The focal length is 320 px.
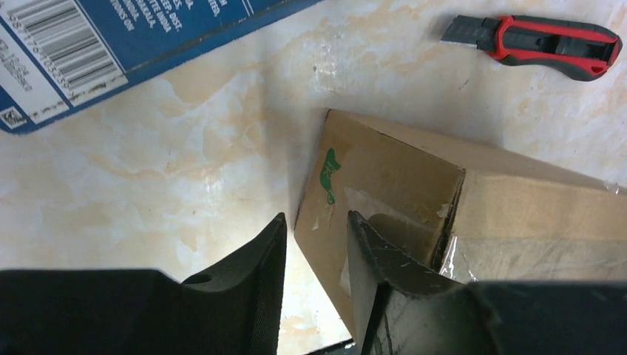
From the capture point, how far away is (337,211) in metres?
0.177

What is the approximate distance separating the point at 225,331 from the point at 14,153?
171mm

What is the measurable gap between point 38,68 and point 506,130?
12.24 inches

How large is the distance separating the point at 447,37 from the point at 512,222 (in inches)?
5.36

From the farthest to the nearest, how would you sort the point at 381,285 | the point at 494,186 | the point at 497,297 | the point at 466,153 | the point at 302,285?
the point at 302,285 > the point at 466,153 > the point at 494,186 > the point at 381,285 > the point at 497,297

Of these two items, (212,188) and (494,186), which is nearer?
(494,186)

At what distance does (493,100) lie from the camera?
25.5cm

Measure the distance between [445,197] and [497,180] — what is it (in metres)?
0.020

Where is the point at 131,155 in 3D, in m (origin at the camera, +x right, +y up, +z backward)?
(-0.103, 0.012, -0.174)

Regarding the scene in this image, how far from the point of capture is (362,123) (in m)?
0.168

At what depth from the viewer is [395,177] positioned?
5.34 inches

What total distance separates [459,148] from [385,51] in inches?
3.15

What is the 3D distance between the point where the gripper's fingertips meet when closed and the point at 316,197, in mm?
55

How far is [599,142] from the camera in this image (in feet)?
1.084

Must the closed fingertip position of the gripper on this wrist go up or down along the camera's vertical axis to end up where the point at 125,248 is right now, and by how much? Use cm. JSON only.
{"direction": "down", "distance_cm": 2.4}

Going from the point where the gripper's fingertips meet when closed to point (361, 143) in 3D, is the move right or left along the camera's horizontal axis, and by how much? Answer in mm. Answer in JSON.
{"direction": "right", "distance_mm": 22}

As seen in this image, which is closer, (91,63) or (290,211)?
(91,63)

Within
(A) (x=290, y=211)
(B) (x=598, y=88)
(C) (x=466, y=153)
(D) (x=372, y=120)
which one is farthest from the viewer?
(B) (x=598, y=88)

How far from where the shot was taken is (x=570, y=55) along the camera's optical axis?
0.797 ft

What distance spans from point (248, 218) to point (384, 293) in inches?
6.18

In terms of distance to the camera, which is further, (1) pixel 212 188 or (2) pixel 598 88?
(2) pixel 598 88

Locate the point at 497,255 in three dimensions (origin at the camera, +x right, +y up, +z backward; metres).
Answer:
(0.069, -0.030, -0.122)

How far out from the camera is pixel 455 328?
4.4 centimetres

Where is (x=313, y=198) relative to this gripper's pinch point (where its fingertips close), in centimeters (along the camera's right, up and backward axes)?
(-0.3, 0.6, -5.8)

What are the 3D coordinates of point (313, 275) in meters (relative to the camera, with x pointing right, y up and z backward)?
(-0.004, -0.078, -0.255)

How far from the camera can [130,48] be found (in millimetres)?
134

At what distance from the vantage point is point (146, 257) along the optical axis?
0.652ft
